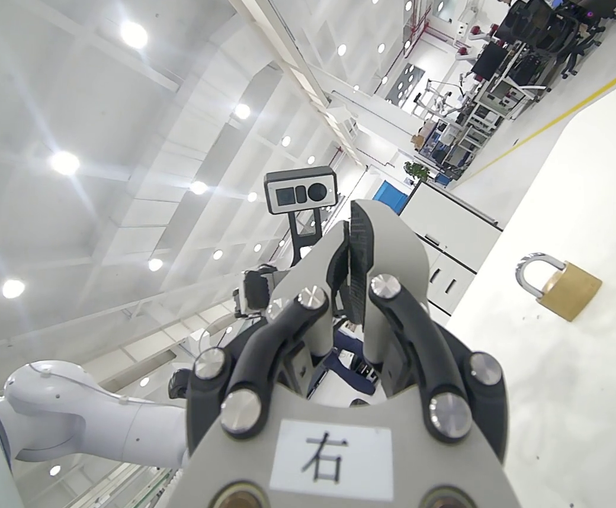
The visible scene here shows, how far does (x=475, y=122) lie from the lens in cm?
510.3

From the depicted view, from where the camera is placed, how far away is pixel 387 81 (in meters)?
5.699

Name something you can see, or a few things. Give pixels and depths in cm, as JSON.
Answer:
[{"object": "silver shackle", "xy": [528, 285], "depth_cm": 23.7}]

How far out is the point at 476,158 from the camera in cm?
527.7

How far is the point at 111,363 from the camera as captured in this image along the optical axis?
4.617m

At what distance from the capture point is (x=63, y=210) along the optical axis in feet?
9.981

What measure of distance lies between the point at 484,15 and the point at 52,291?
27.602 ft

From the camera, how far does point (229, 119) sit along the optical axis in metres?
3.810

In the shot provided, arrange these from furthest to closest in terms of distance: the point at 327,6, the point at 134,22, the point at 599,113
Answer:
the point at 327,6, the point at 134,22, the point at 599,113

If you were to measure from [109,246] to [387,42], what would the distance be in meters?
6.285

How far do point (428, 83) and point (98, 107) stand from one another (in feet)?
18.934

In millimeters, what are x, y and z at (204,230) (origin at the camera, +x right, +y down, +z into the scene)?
(-1724, -435, 4972)

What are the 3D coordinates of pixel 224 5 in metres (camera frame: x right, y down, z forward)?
(-0.932, -2.703, 2.760)

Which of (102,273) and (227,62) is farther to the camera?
(102,273)

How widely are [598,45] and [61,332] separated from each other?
7451 mm

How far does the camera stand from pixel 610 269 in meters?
0.207

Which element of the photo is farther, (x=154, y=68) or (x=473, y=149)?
(x=473, y=149)

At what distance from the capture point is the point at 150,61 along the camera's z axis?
2647mm
